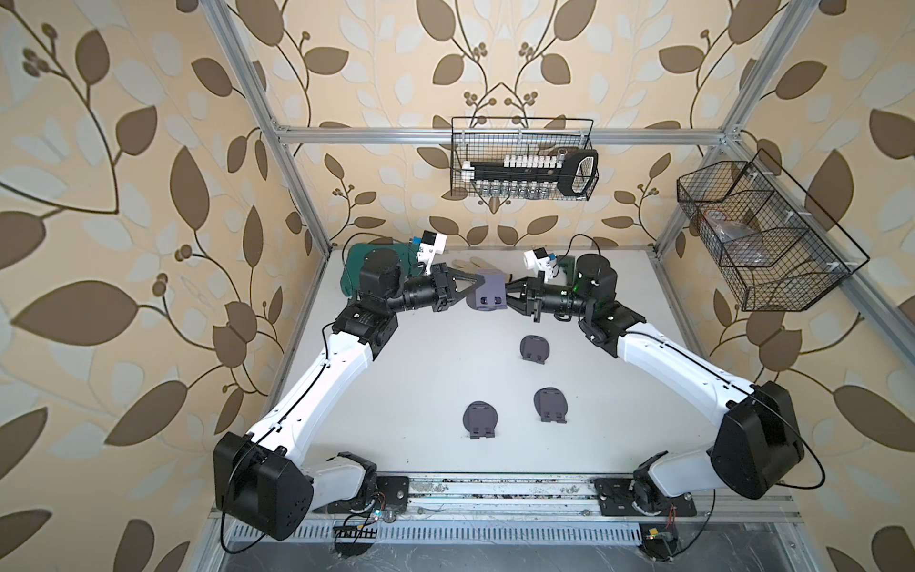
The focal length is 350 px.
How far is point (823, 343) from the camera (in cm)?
68.4
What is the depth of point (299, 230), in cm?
111.3
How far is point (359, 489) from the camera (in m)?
0.642
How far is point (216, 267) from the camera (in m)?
0.755
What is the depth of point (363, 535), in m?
0.740
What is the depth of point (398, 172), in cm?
103.3
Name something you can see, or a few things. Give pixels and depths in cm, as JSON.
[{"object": "grey phone stand", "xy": [480, 419], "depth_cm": 85.5}, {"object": "socket set in basket", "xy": [572, 172], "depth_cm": 85.1}, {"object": "grey phone stand", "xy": [550, 403], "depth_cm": 88.0}, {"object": "plastic bag in basket", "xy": [743, 245], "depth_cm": 71.3}]
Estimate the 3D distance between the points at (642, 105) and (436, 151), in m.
0.541
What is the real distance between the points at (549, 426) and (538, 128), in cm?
75.5
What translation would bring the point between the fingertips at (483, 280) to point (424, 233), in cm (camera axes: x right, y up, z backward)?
-11.1, 8.9, 0.8
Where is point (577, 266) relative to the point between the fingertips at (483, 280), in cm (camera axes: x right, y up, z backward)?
16.1, 2.3, 6.1
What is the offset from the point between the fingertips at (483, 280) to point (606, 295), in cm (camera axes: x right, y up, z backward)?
21.1, -2.6, 6.0
